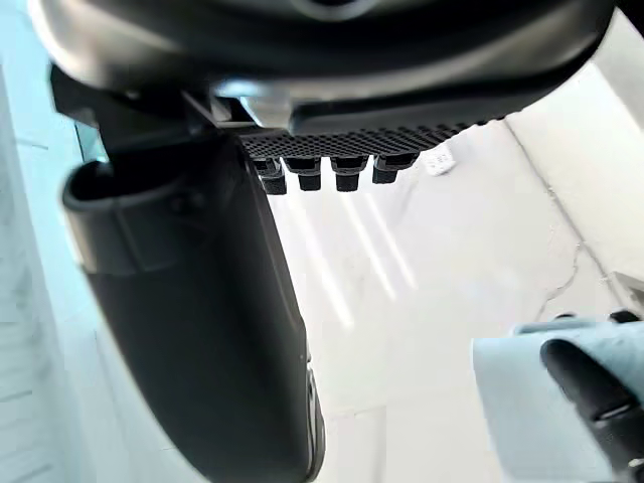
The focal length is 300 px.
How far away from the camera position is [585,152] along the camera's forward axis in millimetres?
417

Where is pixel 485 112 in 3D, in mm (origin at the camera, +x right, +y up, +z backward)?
(29, 24, -56)

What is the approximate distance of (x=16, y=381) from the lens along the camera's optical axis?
3.357 ft

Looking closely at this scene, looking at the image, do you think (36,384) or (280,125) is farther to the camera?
(36,384)

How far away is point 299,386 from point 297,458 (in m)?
0.017

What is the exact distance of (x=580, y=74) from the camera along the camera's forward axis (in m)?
0.319

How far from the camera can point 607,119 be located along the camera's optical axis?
0.313 meters

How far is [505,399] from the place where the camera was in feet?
0.478

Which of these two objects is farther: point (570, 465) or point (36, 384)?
point (36, 384)

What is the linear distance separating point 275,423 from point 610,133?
17.40 inches

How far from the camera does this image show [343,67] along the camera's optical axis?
0.045m

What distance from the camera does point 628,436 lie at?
0.110 m

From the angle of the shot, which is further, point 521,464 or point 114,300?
point 521,464

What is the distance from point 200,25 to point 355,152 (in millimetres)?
62

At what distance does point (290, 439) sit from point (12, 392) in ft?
4.933

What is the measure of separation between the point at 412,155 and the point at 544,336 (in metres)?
0.117

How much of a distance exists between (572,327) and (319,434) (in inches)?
5.80

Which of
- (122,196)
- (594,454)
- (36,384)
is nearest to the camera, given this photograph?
(122,196)

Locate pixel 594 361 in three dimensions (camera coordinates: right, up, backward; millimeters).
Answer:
(117, -52, -131)

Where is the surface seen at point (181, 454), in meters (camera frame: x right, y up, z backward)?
(-0.030, -0.043, -0.061)

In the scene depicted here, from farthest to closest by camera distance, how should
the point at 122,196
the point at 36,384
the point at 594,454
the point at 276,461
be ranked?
the point at 36,384 → the point at 594,454 → the point at 276,461 → the point at 122,196

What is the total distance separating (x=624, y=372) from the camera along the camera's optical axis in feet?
0.409

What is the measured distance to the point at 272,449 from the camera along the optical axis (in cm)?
6.4
